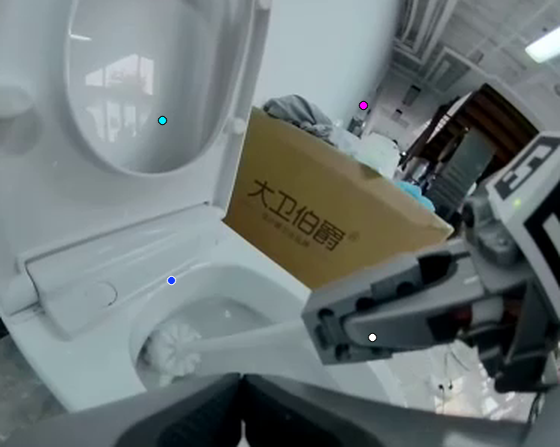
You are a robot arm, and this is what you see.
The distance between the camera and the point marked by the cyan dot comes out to 11.3 in.
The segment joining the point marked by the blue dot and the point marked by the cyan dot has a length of 8.8 in.
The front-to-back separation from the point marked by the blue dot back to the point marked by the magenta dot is 130.0 in.
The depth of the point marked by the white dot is 5.7 in.
